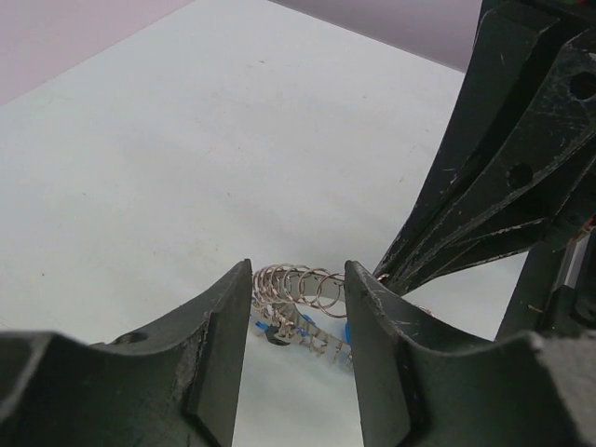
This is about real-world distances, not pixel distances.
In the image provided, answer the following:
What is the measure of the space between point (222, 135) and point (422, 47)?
1.361 ft

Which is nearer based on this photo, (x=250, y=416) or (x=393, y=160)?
(x=250, y=416)

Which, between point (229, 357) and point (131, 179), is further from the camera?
point (131, 179)

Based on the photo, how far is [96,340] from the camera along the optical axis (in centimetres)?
34.2

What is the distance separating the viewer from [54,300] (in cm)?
36.3

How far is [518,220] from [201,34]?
0.638 m

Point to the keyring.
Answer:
[296,291]

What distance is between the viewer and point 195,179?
45.3 cm

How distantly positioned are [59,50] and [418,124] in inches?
21.33

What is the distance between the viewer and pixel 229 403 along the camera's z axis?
0.347 feet

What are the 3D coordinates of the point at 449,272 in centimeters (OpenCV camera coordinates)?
(7.2, 2.2, 17.7)

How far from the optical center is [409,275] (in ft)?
0.532

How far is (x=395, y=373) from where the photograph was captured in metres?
0.072

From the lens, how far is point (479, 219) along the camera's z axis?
142mm

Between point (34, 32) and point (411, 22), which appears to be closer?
point (34, 32)

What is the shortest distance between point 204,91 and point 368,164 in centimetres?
27.4

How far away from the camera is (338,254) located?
0.397 m

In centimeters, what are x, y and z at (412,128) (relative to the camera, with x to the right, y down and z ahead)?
(15.5, -13.6, 50.8)
